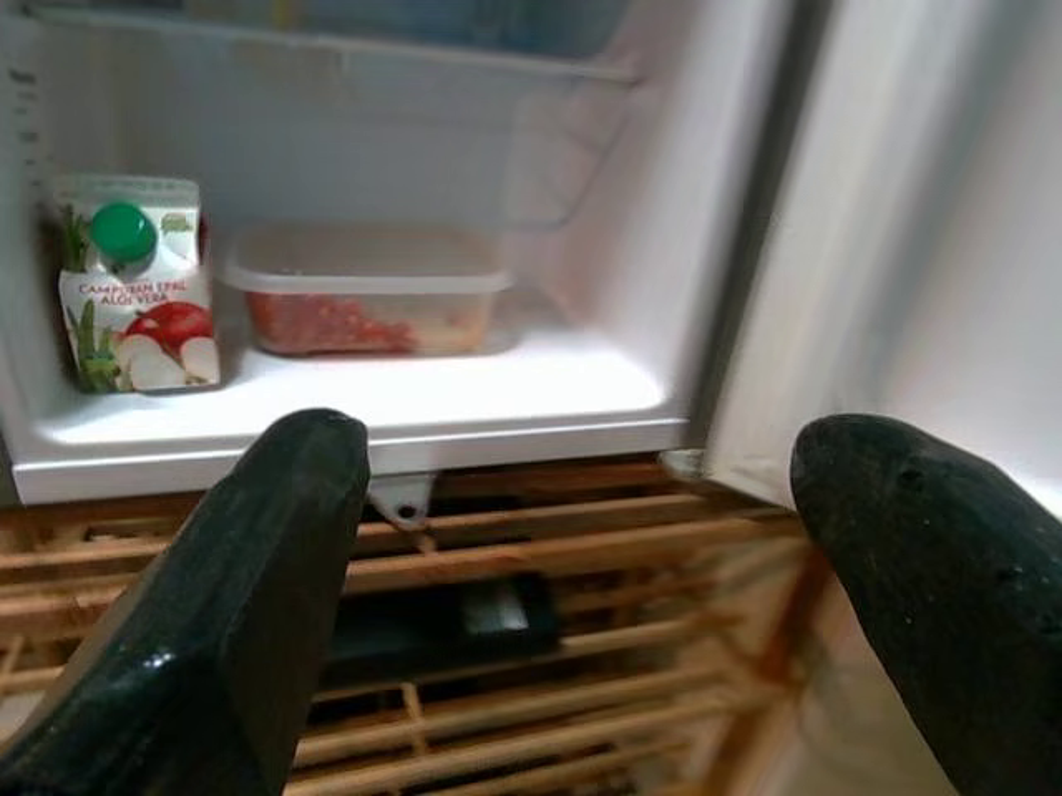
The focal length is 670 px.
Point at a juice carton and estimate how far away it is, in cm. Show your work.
Position in the image: (130, 287)
Edges: (121, 175), (146, 391)
Size in pixels = √((146 - 121)² + (391 - 175)²) = 217 px
Actual size ≈ 11.1 cm
Distance from the camera = focal length · actual size / size in pixels = 670 · 11.1 / 217 = 34.3 cm
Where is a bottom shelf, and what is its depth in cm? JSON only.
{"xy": [415, 407], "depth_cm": 39.1}
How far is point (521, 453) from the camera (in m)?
0.407
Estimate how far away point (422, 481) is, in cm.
38.5
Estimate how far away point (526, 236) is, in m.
0.552
